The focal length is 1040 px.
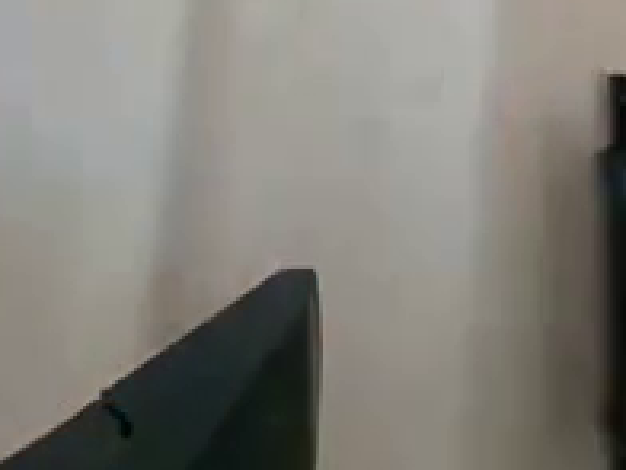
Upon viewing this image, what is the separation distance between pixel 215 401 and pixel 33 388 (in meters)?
0.064

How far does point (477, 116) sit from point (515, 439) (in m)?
0.049

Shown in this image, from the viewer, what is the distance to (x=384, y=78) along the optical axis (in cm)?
15.1

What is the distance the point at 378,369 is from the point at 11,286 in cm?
5.0

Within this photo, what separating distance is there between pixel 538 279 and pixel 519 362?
1.3 centimetres

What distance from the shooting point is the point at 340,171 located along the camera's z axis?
14.9 centimetres

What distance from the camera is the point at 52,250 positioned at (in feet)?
0.446

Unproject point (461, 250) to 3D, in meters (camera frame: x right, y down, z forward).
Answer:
(0.022, 0.002, 0.154)

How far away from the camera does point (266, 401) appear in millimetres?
84

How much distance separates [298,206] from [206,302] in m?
0.018

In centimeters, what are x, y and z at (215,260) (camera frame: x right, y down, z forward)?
(-1.3, 0.3, 14.2)

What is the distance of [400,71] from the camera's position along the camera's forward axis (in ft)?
0.499

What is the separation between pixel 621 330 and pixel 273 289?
7.8 cm

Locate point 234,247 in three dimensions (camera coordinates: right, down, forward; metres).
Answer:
(-0.010, 0.002, 0.144)

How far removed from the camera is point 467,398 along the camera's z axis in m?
0.153

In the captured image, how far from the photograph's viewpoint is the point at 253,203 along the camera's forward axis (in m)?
0.145

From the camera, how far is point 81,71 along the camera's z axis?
0.138 m

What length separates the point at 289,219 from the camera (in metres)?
0.146
